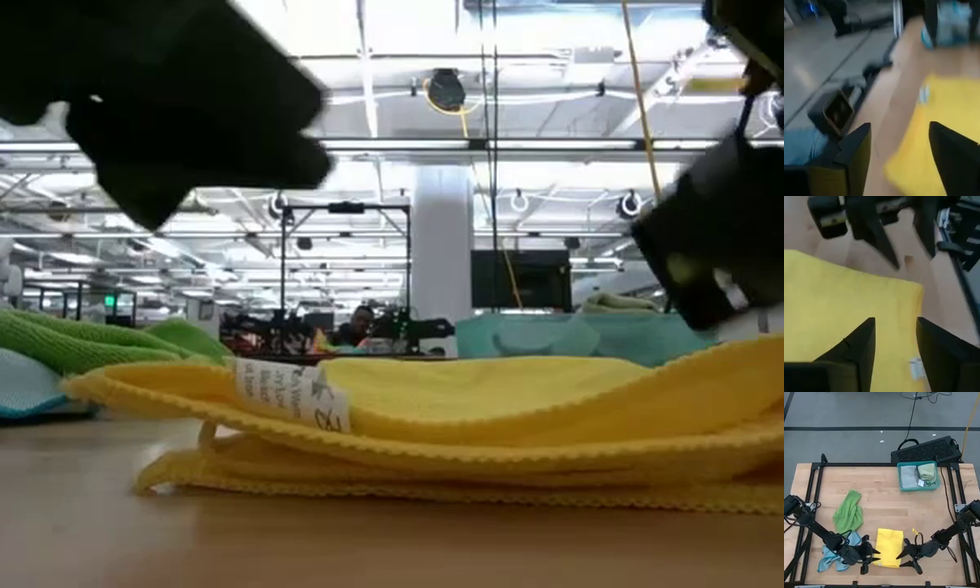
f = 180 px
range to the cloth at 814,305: 0.20 metres
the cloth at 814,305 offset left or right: Left: 0.09 metres
